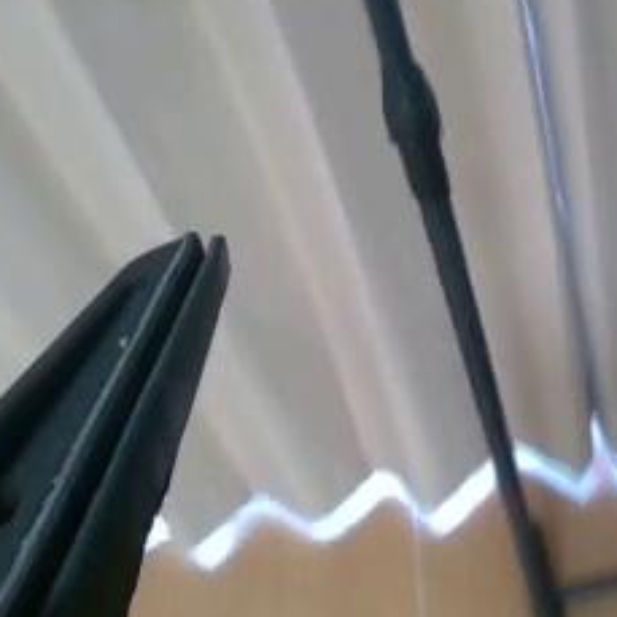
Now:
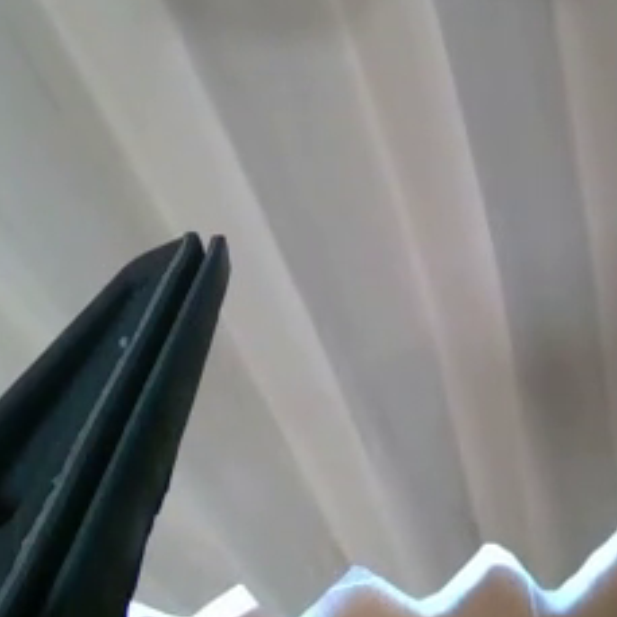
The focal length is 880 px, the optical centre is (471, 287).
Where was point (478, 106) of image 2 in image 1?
[307, 54]
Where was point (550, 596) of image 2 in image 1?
[430, 517]
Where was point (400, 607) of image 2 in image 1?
[296, 532]
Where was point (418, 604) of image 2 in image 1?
[312, 529]
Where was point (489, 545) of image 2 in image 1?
[377, 471]
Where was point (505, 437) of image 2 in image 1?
[372, 363]
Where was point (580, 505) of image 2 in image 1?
[453, 431]
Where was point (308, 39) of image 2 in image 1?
out of view
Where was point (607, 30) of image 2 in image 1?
out of view
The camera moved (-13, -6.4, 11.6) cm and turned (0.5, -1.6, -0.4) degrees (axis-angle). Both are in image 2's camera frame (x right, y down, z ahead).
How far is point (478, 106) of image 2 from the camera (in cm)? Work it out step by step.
Match in image 1: (307, 54)
Lens distortion: small
Corrected for the turn = (307, 54) rotated by (-0.5, 1.6, 0.4) degrees = (334, 62)
Disparity in x = 334 - 478 = -144 px
Pixels from centre = 334 - 471 = -137 px
Depth = (focal length × move right - pixels from centre × move ahead) / disparity = (880 × (-13) - (-137) × 11.6) / (-144) = (-11440 - (-1589.2)) / (-144) = -9850.8 / (-144) = 68.4 cm
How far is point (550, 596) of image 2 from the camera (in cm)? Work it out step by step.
Match in image 1: (430, 517)
Lens distortion: small
Corrected for the turn = (430, 517) rotated by (-0.5, 1.6, 0.4) degrees = (453, 525)
Disparity in x = 453 - 550 = -97 px
Pixels from centre = 453 - 471 = -18 px
Depth = (focal length × move right - pixels from centre × move ahead) / disparity = (880 × (-13) - (-18) × 11.6) / (-97) = (-11440 - (-208.8)) / (-97) = -11231.2 / (-97) = 115.8 cm
